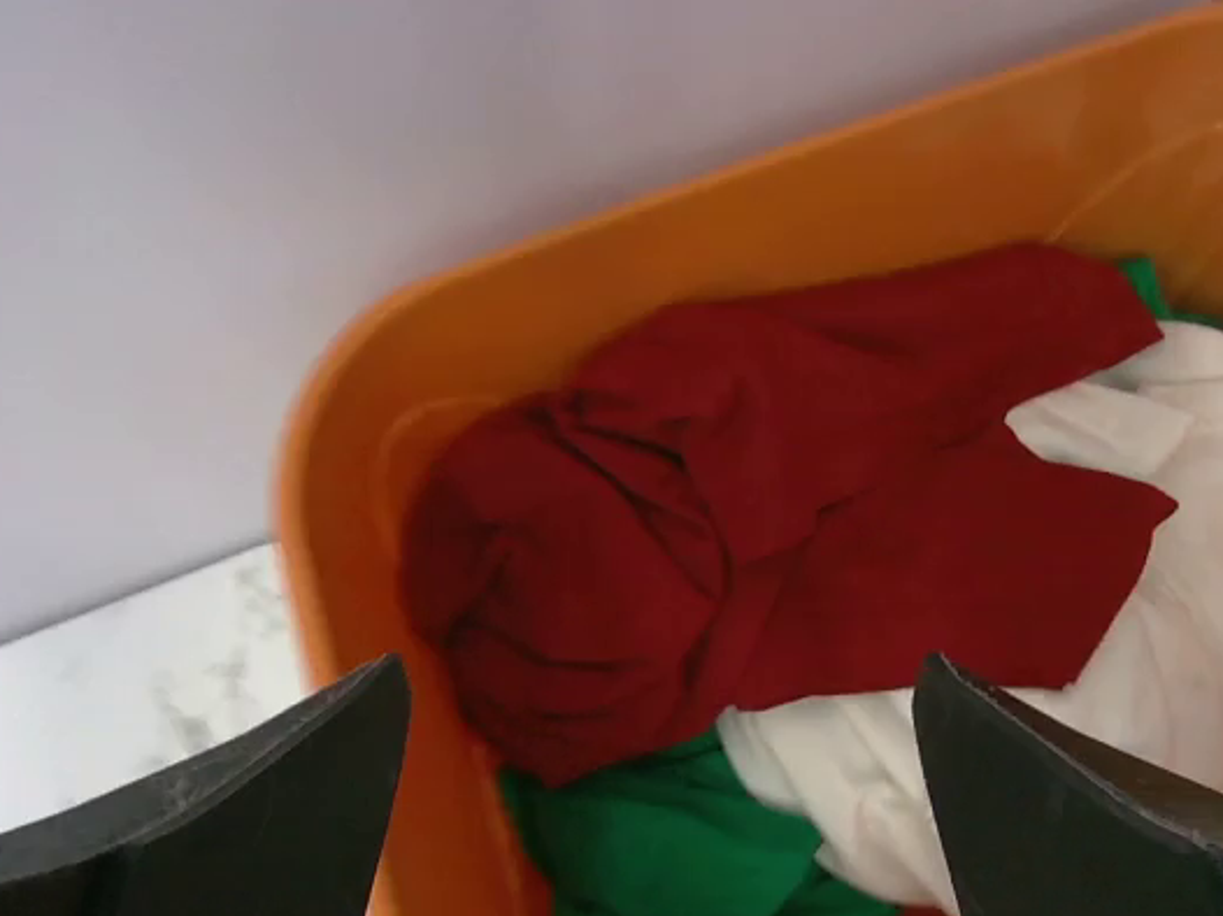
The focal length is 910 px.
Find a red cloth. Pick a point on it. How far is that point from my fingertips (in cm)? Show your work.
Where the fingertips would meet: at (655, 685), depth: about 14.9 cm
Red cloth: at (777, 498), depth: about 31.2 cm
Ahead = object depth - fingertip depth = 31.2 - 14.9 = 16.3 cm
Right of the fingertips: about 4.0 cm
Down from the fingertips: about -4.1 cm
Total distance = sqrt(ahead^2 + right^2 + down^2) = sqrt(16.3^2 + 4.0^2 + (-4.1)^2) = 17.3 cm
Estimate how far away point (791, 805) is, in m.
0.327
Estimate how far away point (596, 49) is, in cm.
24.7
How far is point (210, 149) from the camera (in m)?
0.237
